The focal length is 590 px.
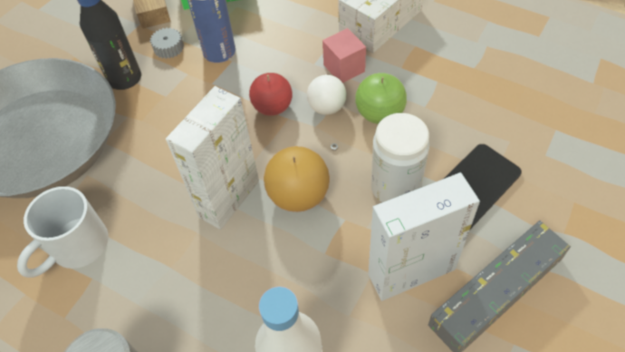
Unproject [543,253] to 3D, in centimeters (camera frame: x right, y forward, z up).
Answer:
(27.1, 68.7, -9.1)

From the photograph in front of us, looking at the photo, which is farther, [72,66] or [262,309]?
[72,66]

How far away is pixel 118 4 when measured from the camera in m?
1.019

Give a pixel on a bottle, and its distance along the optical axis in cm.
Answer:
[288,342], 49.7 cm

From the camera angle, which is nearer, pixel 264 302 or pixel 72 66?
pixel 264 302

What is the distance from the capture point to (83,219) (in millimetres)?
700

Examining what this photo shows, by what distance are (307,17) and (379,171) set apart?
0.376 m

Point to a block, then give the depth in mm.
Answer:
(149,1), 971 mm

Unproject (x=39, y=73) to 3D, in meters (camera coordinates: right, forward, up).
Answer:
(-0.409, 0.898, 0.153)

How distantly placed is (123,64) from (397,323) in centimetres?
53.4

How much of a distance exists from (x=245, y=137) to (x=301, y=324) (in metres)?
0.284

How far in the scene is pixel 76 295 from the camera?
730mm

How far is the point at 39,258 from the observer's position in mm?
760

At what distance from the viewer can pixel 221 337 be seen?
0.692m

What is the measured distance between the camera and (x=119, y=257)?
0.755 meters

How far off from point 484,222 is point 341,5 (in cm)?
39.6

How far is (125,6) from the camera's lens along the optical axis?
101.5 centimetres

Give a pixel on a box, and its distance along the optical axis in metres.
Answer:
[381, 4], 0.886 metres

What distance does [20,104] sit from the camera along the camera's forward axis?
0.897 metres
